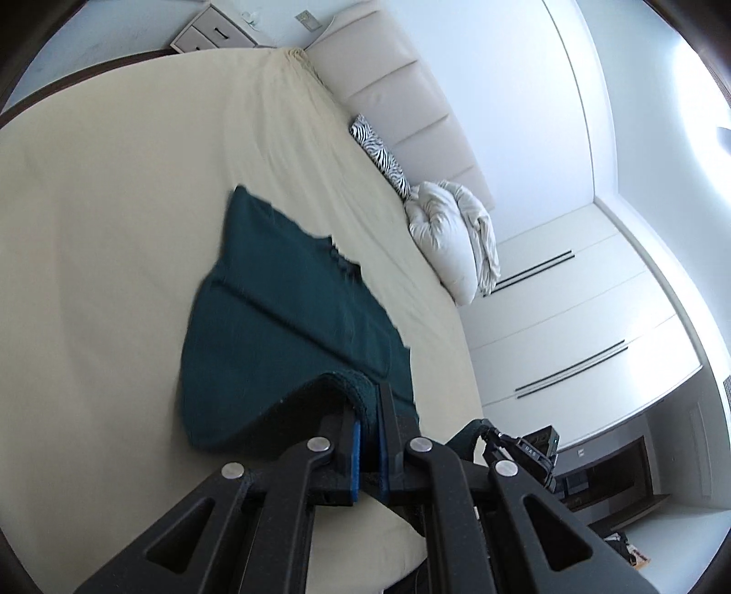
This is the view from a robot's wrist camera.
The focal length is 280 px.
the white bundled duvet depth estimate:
1.34 metres
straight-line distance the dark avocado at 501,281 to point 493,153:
not visible
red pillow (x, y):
not in view
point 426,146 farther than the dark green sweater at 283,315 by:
1.35 metres
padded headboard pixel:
411,105
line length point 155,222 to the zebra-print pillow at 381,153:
1.58 metres
